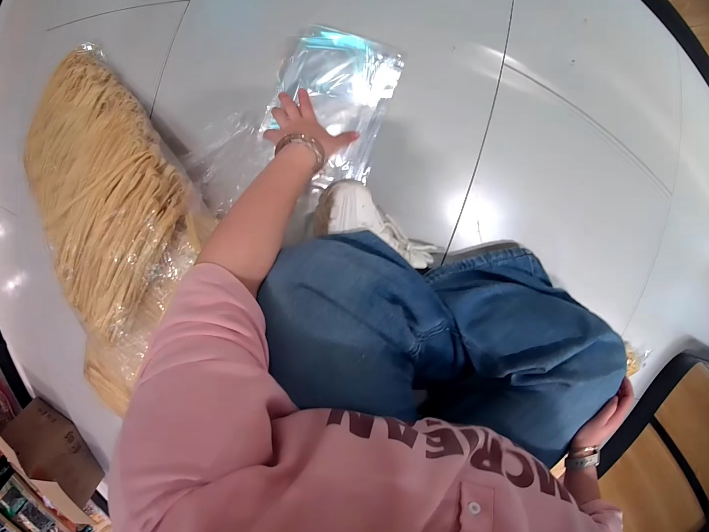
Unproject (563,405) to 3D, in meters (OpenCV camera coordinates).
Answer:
(0.279, 0.183, 0.307)

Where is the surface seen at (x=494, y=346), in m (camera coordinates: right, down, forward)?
(0.198, 0.114, 0.392)

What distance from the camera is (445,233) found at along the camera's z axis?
1.665 feet

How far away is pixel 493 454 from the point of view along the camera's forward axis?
0.727ft

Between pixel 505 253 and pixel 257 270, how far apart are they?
15.71 inches

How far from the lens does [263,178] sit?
332mm

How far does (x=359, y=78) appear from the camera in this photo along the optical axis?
0.423 m

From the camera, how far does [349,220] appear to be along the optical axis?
0.405m

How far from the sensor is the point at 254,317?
0.802 feet

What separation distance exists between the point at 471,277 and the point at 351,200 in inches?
8.90

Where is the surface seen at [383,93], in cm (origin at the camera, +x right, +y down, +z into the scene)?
(5.1, -27.4, 43.3)

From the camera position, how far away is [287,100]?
16.64 inches

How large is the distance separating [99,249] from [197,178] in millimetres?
200

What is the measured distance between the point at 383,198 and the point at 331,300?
0.254 meters

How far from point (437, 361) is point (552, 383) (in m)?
0.167

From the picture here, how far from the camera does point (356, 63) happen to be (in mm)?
412

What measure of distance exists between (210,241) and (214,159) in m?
0.240

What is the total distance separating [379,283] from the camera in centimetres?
30.9
